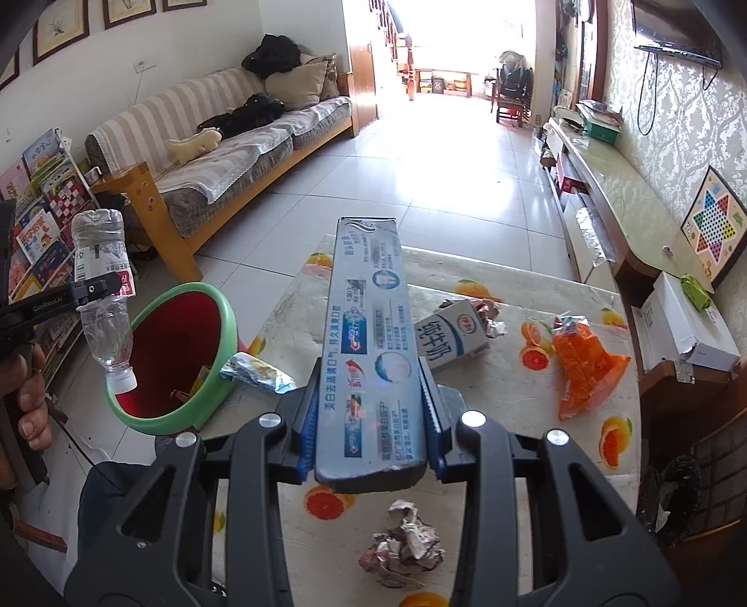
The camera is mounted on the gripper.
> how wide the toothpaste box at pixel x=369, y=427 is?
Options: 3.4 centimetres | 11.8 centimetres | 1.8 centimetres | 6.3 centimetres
3.4 centimetres
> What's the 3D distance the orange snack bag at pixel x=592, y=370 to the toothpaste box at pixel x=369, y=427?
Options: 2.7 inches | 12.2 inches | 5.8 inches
12.2 inches
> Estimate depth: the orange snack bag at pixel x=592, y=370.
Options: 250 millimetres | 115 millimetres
250 millimetres
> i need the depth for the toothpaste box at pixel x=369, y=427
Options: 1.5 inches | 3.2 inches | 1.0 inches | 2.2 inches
3.2 inches
